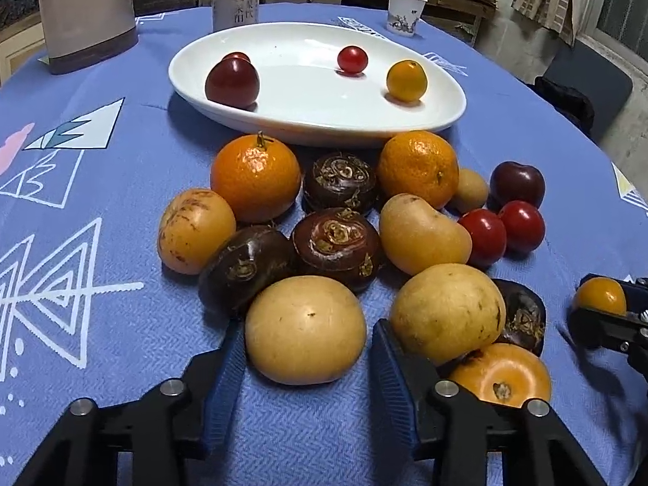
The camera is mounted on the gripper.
Input: Of the drink can and the paper cup, which one is farther from the camera?
Output: The paper cup.
Input: How wide is the pale tan round fruit from the gripper's point of view? A rough figure will do.
Output: 4 cm.
Input: What's the camera's distance to the pale tan round fruit? A rough figure will do.
Output: 10 cm.
